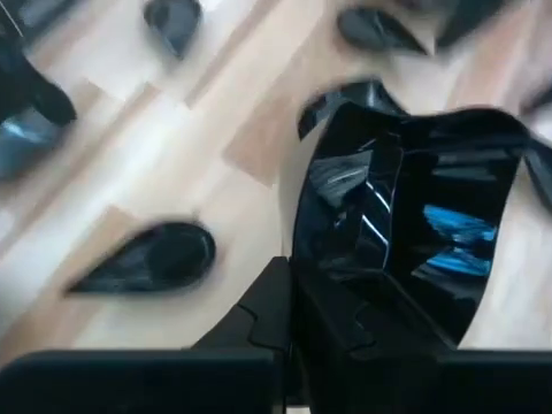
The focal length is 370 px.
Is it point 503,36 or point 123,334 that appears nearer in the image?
point 123,334

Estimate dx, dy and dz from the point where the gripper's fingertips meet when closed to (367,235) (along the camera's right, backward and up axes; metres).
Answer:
(0.026, -0.017, 0.010)

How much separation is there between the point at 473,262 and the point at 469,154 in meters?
0.036

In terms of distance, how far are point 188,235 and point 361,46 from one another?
9.29 inches

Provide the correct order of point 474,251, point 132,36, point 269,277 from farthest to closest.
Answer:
point 132,36 > point 474,251 > point 269,277

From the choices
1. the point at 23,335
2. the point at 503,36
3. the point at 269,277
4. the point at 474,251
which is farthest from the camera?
the point at 503,36

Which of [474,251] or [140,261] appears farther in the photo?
[140,261]

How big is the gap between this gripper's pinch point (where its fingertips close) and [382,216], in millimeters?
40

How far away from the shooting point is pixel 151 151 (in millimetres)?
279

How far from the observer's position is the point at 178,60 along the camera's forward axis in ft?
1.027

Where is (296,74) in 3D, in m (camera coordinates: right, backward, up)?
(0.017, -0.325, 0.115)

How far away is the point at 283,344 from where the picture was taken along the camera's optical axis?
0.062 metres

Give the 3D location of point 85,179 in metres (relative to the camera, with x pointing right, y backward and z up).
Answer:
(-0.138, -0.263, 0.020)

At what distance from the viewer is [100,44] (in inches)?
12.14

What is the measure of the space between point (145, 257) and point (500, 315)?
0.812ft

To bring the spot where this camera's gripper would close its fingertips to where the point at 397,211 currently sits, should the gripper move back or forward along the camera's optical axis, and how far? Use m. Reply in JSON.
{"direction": "forward", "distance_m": 0.019}

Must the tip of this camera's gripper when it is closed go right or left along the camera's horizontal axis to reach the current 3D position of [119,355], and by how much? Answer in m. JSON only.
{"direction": "left", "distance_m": 0.019}

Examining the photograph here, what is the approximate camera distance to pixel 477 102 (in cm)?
34.0

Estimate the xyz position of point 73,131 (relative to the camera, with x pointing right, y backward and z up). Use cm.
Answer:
(-15.5, -27.6, 5.7)

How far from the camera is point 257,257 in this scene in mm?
260

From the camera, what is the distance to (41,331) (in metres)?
0.222

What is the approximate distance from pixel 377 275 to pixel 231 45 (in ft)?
0.885

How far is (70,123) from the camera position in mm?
276

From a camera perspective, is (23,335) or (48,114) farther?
(48,114)

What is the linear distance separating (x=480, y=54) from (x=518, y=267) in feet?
0.671

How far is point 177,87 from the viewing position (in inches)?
11.91

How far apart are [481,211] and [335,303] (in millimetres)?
76
